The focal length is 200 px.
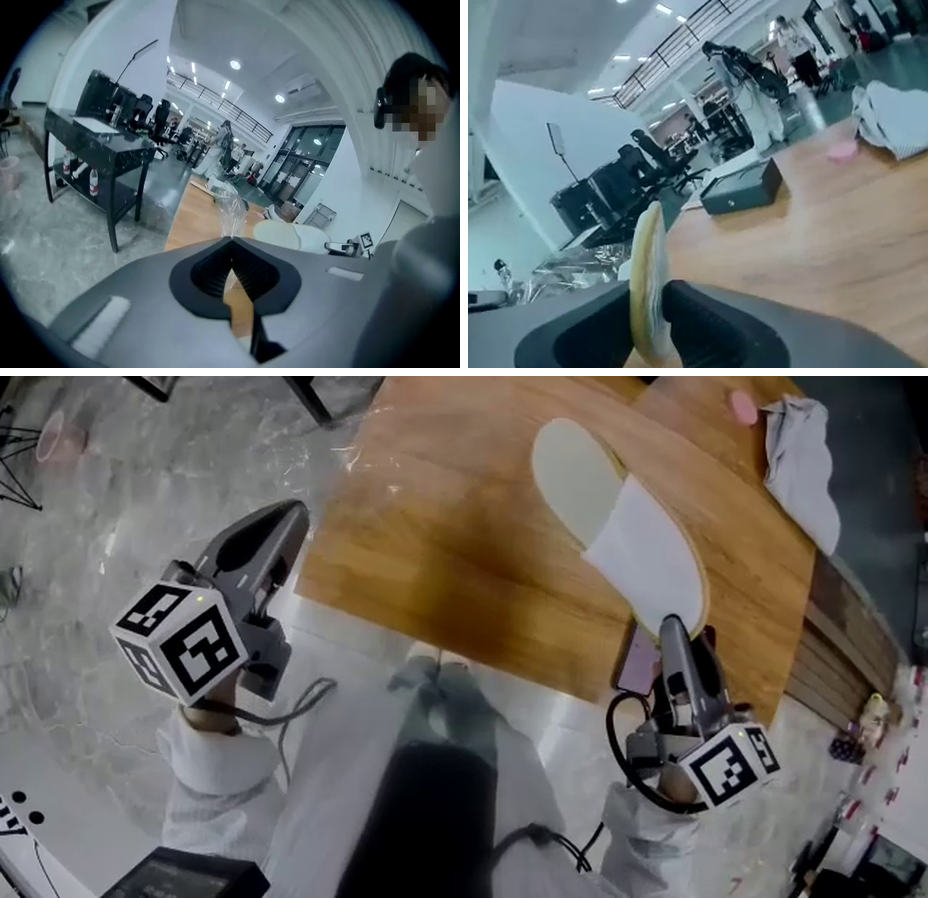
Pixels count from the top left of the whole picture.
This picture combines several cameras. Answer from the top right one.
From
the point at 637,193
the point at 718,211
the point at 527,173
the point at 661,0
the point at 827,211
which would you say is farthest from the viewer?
the point at 661,0

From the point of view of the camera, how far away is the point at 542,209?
174.2 cm

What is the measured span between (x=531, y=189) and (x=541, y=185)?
6.54 inches

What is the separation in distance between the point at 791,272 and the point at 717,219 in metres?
0.349

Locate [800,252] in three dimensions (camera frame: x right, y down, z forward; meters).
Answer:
(0.194, 0.125, 0.360)

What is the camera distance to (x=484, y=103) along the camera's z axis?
1318 mm

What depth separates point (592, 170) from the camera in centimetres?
299.5

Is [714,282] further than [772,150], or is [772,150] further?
[772,150]

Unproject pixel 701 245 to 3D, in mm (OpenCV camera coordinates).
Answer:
(13, 178, 576)

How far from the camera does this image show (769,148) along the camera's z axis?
8.057 ft

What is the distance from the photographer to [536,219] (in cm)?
162.9

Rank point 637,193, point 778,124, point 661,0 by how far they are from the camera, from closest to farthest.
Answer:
point 778,124 < point 637,193 < point 661,0

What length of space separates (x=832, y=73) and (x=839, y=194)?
11.066 ft

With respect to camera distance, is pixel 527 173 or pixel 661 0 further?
pixel 661 0

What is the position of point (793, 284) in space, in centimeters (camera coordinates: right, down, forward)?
(16.2, 16.2, 30.9)

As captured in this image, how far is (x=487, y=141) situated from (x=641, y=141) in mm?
1868

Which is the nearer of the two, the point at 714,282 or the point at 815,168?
the point at 714,282

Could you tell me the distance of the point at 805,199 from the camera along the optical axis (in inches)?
19.06

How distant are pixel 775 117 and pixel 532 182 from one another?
2.927m

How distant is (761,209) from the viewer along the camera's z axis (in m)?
0.562

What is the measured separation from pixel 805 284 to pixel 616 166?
3.192m

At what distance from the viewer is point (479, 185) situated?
7.915ft

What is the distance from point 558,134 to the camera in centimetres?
199.7
